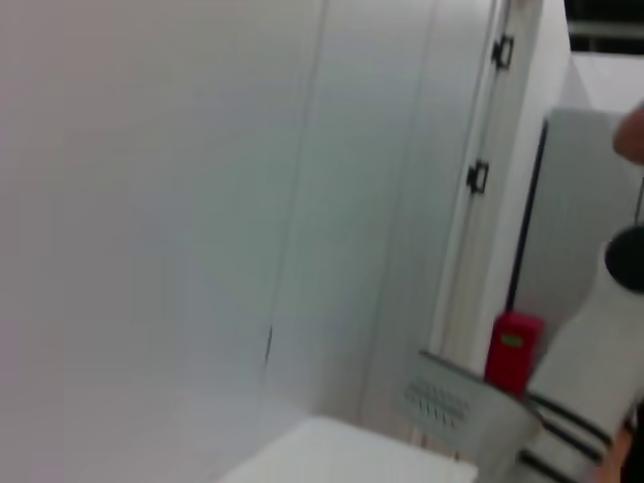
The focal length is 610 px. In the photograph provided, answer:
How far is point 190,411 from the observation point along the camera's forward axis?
574 millimetres

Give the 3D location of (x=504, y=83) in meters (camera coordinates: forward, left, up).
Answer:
(1.390, -0.426, 0.362)

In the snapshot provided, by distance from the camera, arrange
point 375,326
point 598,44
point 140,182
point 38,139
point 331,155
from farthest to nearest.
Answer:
point 598,44
point 375,326
point 331,155
point 140,182
point 38,139

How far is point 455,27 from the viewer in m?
1.115

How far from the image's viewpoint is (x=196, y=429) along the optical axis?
590mm

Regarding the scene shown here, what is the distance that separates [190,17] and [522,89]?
3.532ft

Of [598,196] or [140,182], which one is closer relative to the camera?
[140,182]

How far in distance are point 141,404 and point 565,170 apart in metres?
1.614

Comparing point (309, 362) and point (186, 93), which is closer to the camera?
point (186, 93)

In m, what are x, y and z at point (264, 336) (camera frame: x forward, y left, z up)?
(0.678, 0.057, -0.103)

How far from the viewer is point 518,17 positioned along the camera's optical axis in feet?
4.475

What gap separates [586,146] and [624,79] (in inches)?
23.11

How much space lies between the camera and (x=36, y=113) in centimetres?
36.6

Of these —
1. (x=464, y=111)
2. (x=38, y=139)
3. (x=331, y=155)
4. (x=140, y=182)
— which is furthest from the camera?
(x=464, y=111)

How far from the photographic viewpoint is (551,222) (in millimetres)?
1830

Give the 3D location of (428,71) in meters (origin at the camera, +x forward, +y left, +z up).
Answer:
(1.022, -0.187, 0.285)

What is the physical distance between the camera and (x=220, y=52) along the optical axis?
0.511 m

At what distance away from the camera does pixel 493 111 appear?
1401 mm

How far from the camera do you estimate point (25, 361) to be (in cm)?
39.3

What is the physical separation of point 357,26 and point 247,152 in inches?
10.56

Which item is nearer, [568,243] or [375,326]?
[375,326]

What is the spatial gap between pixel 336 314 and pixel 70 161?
0.526m

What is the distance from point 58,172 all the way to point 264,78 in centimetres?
24.6
